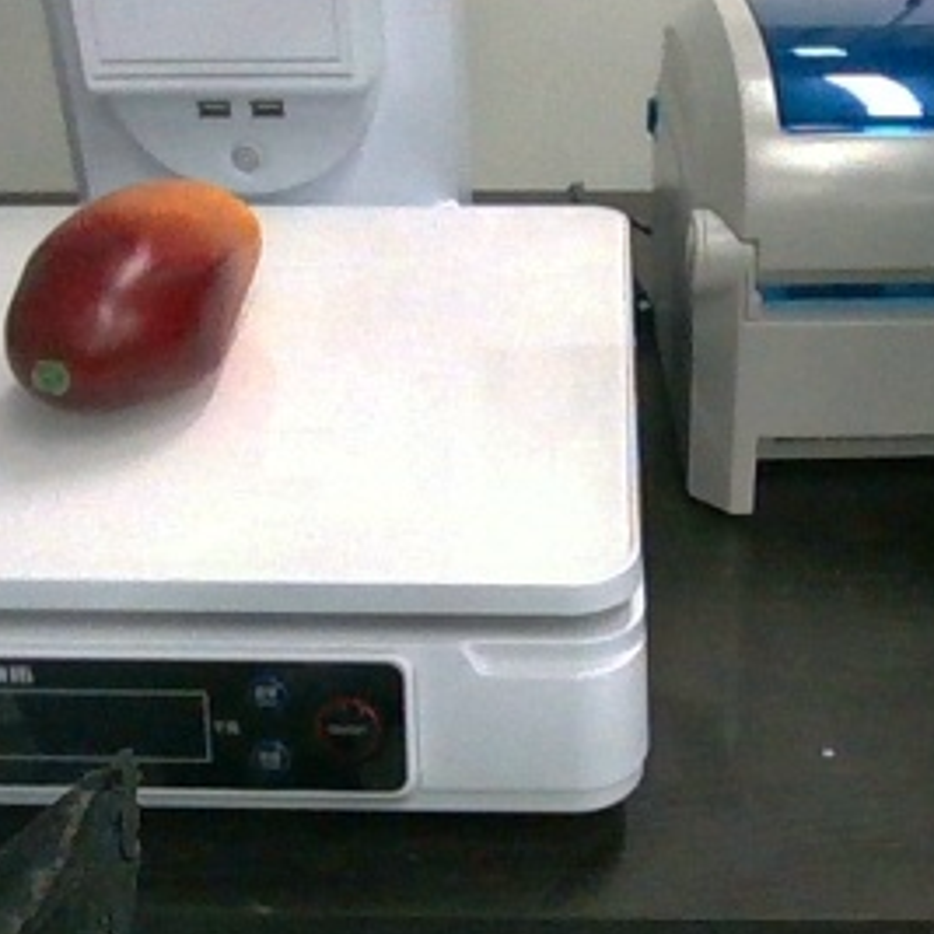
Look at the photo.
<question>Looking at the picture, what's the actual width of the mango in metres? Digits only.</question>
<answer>0.063</answer>
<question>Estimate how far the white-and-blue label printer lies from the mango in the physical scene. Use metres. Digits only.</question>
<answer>0.264</answer>
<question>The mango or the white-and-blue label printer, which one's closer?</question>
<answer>mango</answer>
